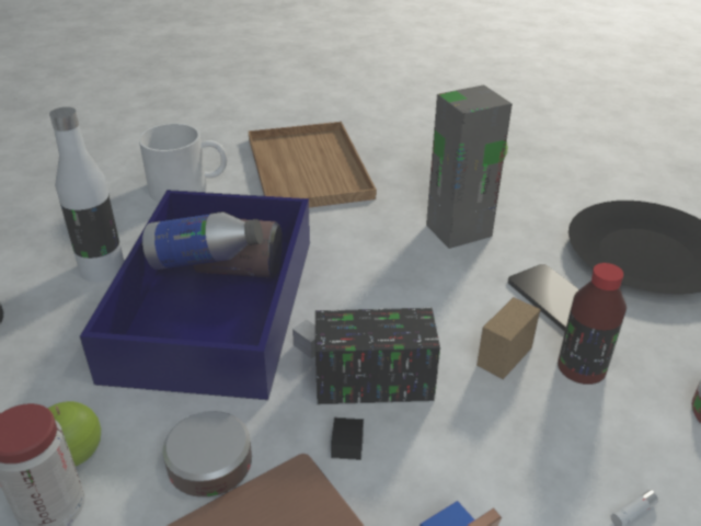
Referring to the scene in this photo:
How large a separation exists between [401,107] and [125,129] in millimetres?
516

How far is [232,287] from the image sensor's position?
3.119 feet

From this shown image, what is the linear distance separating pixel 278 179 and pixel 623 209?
0.535 meters

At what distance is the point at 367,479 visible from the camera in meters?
0.717

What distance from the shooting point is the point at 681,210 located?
3.494 feet

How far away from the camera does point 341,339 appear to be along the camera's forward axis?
75.8 centimetres

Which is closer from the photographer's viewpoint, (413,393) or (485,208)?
(413,393)

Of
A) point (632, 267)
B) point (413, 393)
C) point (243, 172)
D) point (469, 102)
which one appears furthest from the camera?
point (243, 172)

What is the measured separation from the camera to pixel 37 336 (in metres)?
0.878

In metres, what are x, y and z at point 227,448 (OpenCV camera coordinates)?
(-0.120, 0.180, 0.703)

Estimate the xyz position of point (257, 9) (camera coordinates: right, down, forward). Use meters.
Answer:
(-0.237, -0.649, 1.852)

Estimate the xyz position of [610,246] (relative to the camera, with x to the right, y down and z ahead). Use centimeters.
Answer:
(36.9, -2.4, 102.8)

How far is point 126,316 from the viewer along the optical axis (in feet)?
2.874

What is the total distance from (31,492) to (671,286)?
0.785 metres

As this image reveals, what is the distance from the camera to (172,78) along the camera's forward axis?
150.0 centimetres

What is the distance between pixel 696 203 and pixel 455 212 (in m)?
0.419

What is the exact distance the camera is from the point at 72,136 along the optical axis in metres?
0.853

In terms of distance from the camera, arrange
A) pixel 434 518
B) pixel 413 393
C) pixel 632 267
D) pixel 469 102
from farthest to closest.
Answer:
pixel 632 267 > pixel 469 102 > pixel 413 393 > pixel 434 518

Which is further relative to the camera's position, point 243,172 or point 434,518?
point 243,172

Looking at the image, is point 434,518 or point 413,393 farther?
point 413,393

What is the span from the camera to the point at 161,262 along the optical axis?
883 mm

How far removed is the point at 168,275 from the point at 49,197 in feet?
0.984

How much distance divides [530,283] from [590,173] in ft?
1.118
